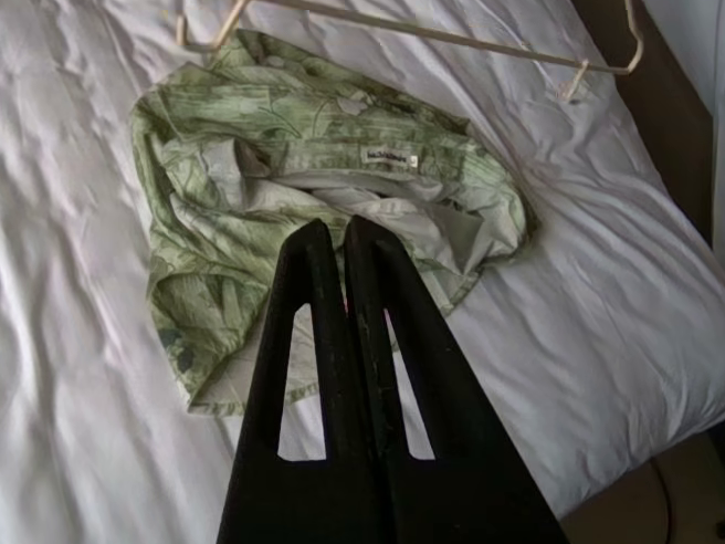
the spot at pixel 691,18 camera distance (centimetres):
139
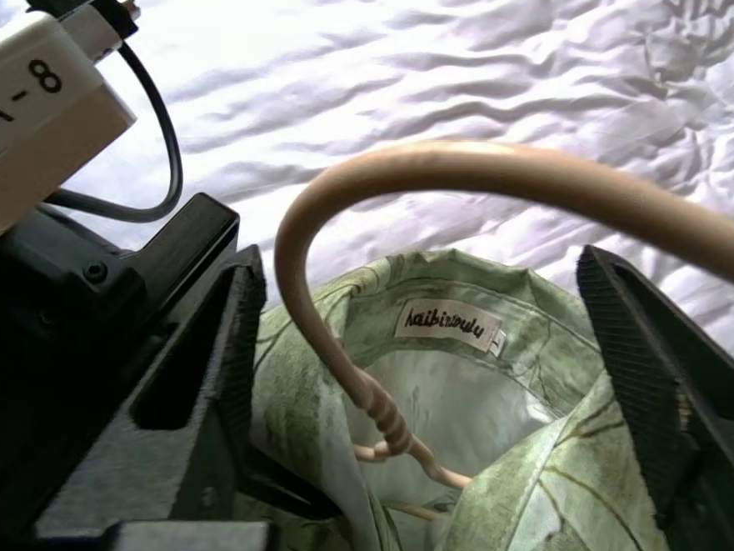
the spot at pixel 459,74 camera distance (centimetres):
60
